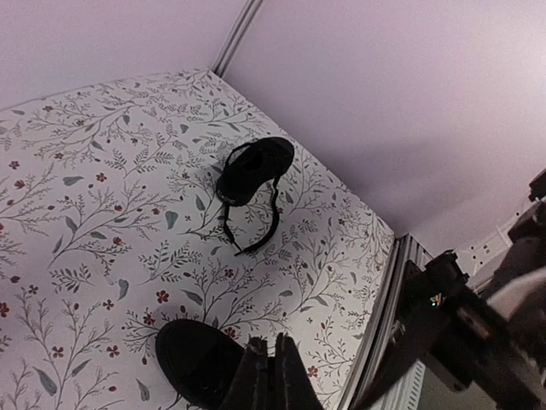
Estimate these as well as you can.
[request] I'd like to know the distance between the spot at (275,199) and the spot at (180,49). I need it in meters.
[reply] Close to 0.449 m.
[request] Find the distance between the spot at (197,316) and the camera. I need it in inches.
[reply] Roughly 13.1 in.
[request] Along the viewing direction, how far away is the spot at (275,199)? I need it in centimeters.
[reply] 54.3 cm, roughly.
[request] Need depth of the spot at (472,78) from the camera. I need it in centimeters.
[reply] Roughly 50.9 cm.
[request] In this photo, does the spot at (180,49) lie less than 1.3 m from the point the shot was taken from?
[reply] Yes.
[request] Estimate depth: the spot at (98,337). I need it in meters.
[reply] 0.253 m or so.
